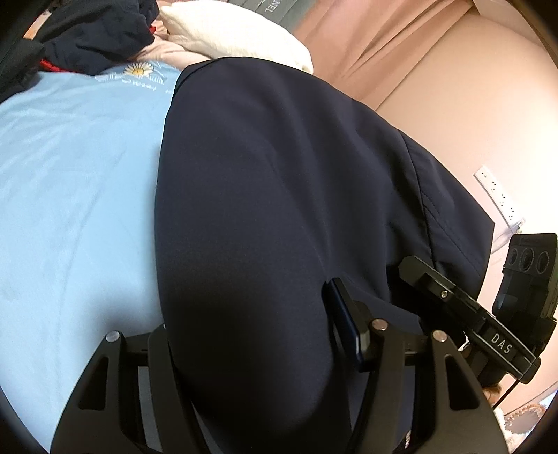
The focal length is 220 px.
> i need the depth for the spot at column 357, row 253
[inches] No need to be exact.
5 inches.
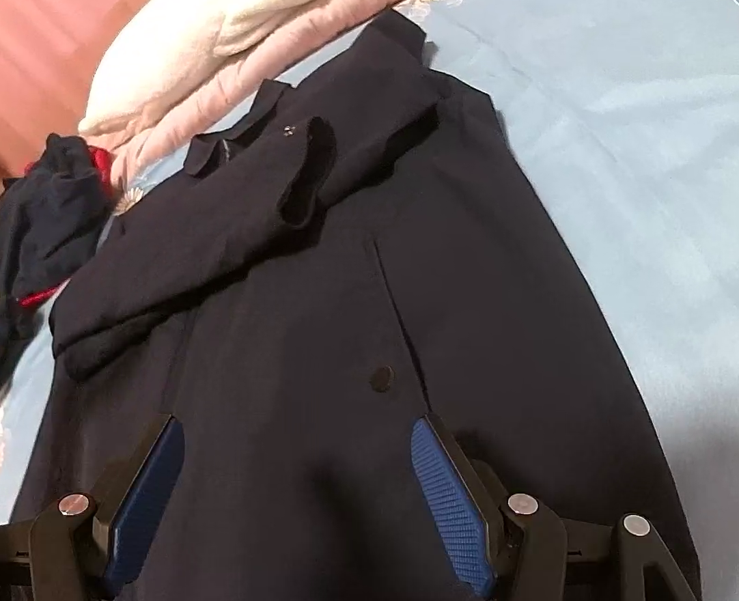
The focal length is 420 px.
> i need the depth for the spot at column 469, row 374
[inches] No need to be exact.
5 inches.
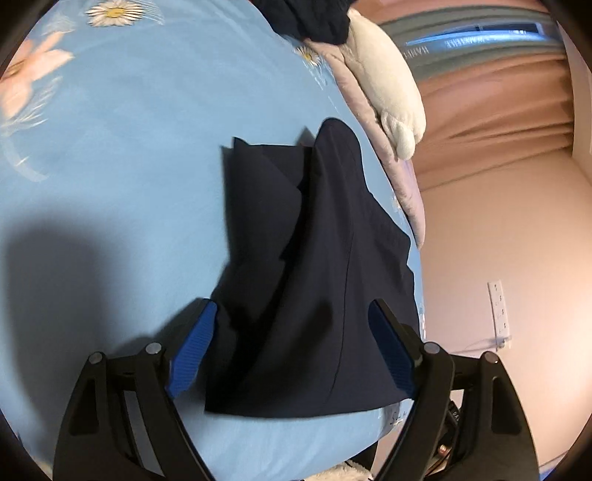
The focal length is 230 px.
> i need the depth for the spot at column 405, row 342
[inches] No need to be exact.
3 inches.
